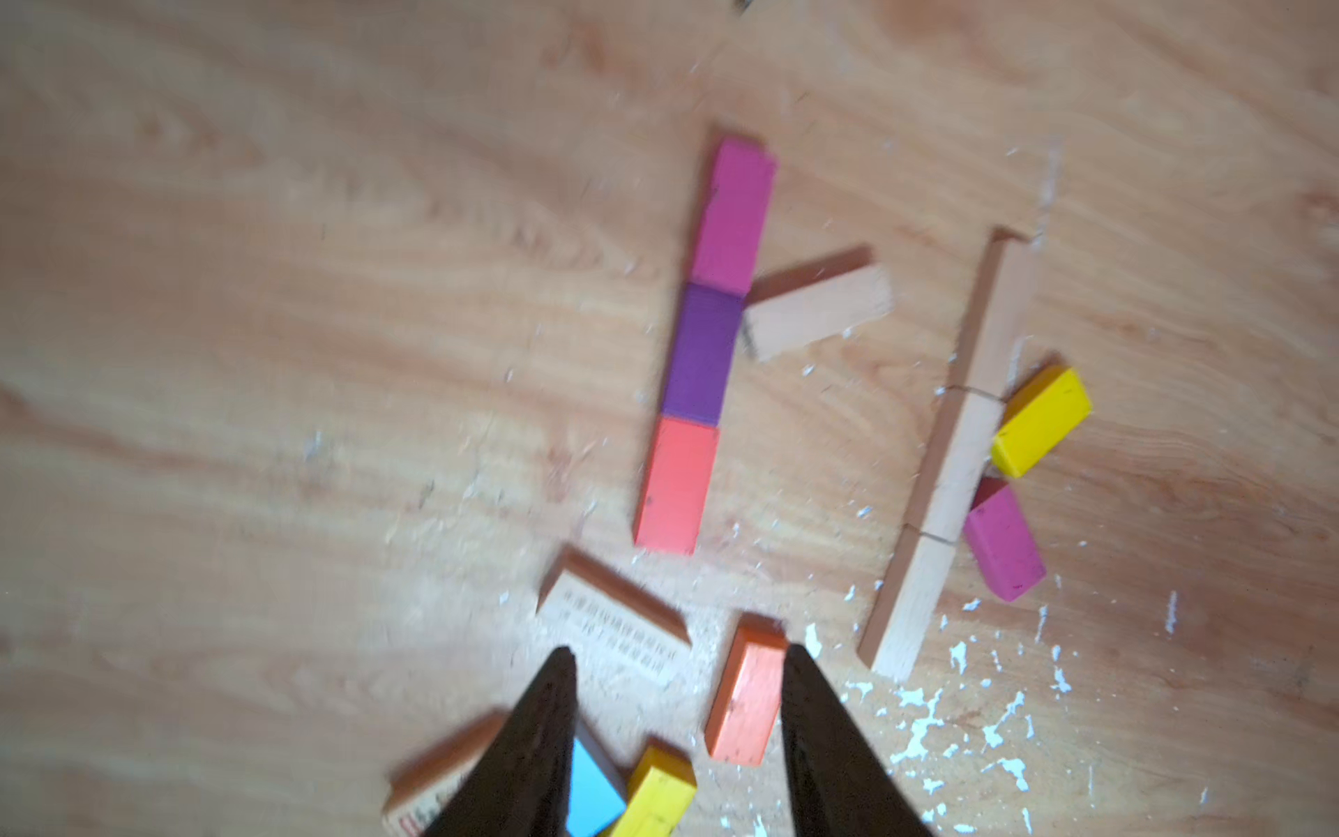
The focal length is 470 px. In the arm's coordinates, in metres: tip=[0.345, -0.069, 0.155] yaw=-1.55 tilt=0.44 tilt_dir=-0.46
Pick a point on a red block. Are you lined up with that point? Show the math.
Red block: at (678, 485)
Where the gripper would land: (618, 489)
Gap right in the picture ≈ 0.027 m
Gap up in the picture ≈ 0.003 m
Picture right, in the arm's axes = (cos(yaw), sin(yaw)) = (cos(-1.55), sin(-1.55)) = (0.021, -1.000)
Picture up, in the arm's axes = (-sin(yaw), cos(yaw)) = (1.000, 0.021)
Move = gap right · picture right + gap up · picture up = 0.027 · (0.021, -1.000) + 0.003 · (1.000, 0.021) = (0.004, -0.027) m
Goal = tip + move = (0.345, -0.069) + (0.004, -0.027) = (0.349, -0.096) m
Length of the move = √(0.004² + (-0.027)²) = 0.027 m
Lined up (within 0.02 m)? 0.027 ≥ 0.02, so no
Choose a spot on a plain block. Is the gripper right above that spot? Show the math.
Plain block: at (816, 311)
Where the gripper would land: (618, 489)
Gap right in the picture ≈ 0.096 m
Gap up in the picture ≈ 0.080 m
Picture right, in the arm's axes = (cos(yaw), sin(yaw)) = (cos(-1.55), sin(-1.55)) = (0.021, -1.000)
Picture up, in the arm's axes = (-sin(yaw), cos(yaw)) = (1.000, 0.021)
Move = gap right · picture right + gap up · picture up = 0.096 · (0.021, -1.000) + 0.080 · (1.000, 0.021) = (0.082, -0.094) m
Goal = tip + move = (0.345, -0.069) + (0.082, -0.094) = (0.427, -0.163) m
Length of the move = √(0.082² + (-0.094)²) = 0.125 m
Lined up (within 0.02 m)? 0.125 ≥ 0.02, so no
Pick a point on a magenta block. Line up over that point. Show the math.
Magenta block: at (1002, 543)
Where the gripper would land: (618, 489)
Gap right in the picture ≈ 0.208 m
Gap up in the picture ≈ -0.037 m
Picture right, in the arm's axes = (cos(yaw), sin(yaw)) = (cos(-1.55), sin(-1.55)) = (0.021, -1.000)
Picture up, in the arm's axes = (-sin(yaw), cos(yaw)) = (1.000, 0.021)
Move = gap right · picture right + gap up · picture up = 0.208 · (0.021, -1.000) + (-0.037) · (1.000, 0.021) = (-0.033, -0.209) m
Goal = tip + move = (0.345, -0.069) + (-0.033, -0.209) = (0.312, -0.278) m
Length of the move = √((-0.033)² + (-0.209)²) = 0.212 m
Already lined up (within 0.02 m)? 0.212 ≥ 0.02, so no
